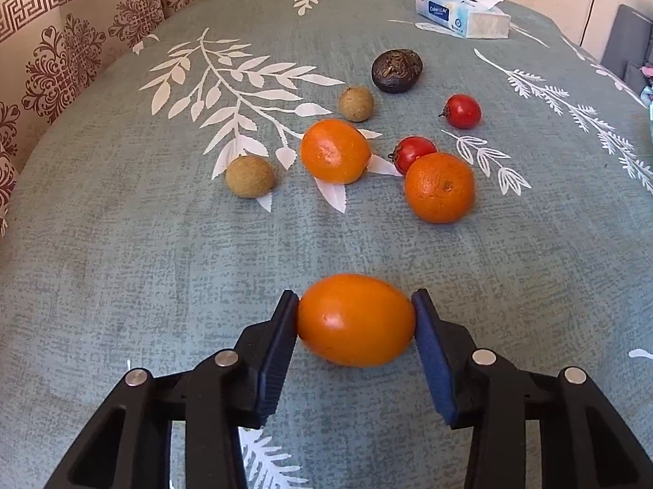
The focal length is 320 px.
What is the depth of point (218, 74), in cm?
27.7
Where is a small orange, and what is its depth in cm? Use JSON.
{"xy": [337, 152], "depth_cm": 17.4}
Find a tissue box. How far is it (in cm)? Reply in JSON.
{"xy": [456, 12], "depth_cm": 35.0}
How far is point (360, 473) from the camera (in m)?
0.093
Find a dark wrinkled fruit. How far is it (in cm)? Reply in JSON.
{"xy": [396, 69], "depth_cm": 24.3}
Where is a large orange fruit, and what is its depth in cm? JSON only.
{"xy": [353, 319], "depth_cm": 9.8}
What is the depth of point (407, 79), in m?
0.249
